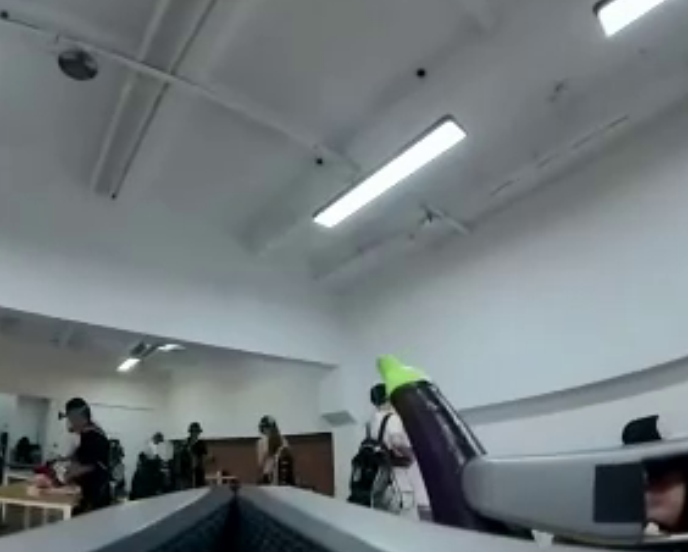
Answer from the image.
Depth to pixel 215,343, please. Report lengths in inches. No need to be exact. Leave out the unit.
131
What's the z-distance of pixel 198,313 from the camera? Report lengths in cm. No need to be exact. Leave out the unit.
330
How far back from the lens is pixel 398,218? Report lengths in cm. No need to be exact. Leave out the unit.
405
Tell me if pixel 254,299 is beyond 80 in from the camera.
yes
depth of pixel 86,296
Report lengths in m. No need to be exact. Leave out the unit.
2.53
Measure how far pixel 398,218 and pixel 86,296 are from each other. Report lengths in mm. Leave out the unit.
3178
